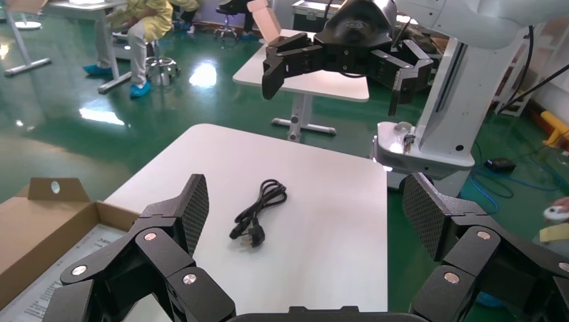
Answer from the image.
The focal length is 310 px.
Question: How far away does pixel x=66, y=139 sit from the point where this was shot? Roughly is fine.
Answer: Along the camera's viewing axis, pixel x=66, y=139 is 2.2 m out.

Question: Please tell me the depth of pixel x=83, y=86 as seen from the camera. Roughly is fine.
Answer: In this image, the depth of pixel x=83, y=86 is roughly 3.0 m.

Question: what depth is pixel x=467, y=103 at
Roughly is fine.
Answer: Looking through the camera, pixel x=467, y=103 is about 1.6 m away.

